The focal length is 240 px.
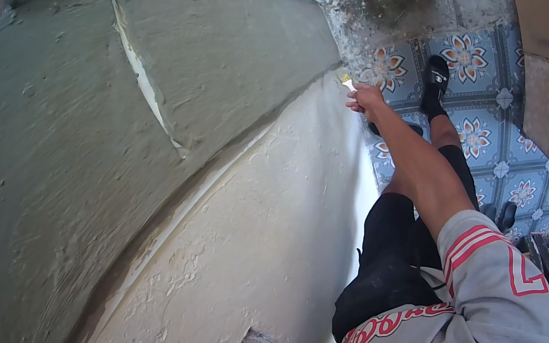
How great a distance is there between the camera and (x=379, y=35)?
0.82m

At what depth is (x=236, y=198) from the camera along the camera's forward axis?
0.30m

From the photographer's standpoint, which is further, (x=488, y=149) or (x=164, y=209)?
(x=488, y=149)

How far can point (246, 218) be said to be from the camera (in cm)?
31.7

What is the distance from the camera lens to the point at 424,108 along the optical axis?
879 mm

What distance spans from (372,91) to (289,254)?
398 mm

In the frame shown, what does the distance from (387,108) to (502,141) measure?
0.96 metres

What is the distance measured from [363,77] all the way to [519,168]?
40.25 inches

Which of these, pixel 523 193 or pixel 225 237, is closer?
pixel 225 237

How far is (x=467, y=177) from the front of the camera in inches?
16.92

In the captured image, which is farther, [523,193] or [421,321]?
[523,193]

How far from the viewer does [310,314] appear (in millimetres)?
420

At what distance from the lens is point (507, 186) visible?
33.57 inches

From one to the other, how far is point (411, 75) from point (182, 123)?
99.1 centimetres

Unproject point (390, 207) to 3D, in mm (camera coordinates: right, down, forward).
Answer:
(333, 101, 623)

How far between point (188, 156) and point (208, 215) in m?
0.07

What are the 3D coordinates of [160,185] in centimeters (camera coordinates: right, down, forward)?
(-10.6, 1.1, 20.2)

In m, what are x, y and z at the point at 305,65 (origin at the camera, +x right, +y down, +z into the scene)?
(0.070, -0.269, 0.552)

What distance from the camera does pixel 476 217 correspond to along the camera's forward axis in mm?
190

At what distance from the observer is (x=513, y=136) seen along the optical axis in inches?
28.25

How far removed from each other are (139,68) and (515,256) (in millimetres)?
408
